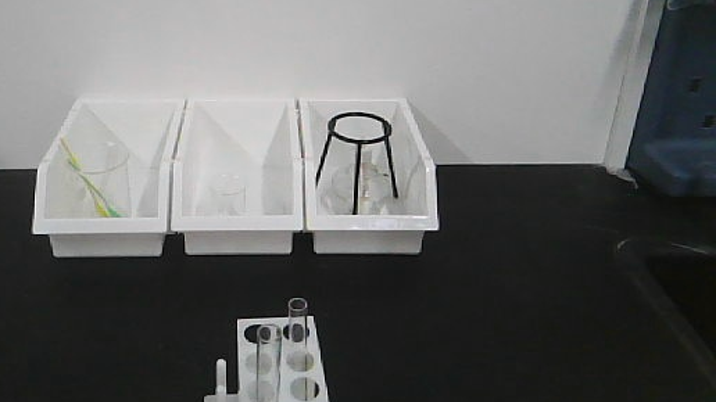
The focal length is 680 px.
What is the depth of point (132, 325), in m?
0.73
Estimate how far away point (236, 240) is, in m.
0.82
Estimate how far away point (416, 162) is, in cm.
85.7
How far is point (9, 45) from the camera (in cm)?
94.6
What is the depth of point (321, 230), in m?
0.80
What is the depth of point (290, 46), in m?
0.95
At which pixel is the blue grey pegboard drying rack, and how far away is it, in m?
(675, 149), 0.975 m
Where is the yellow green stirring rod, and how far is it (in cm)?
(103, 203), 90.6 cm
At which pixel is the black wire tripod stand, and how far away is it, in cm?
(360, 126), 98.3 cm
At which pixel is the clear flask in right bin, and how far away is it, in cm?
(358, 186), 89.6 cm
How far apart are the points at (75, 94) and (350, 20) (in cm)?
40.1
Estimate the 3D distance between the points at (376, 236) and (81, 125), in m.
0.43
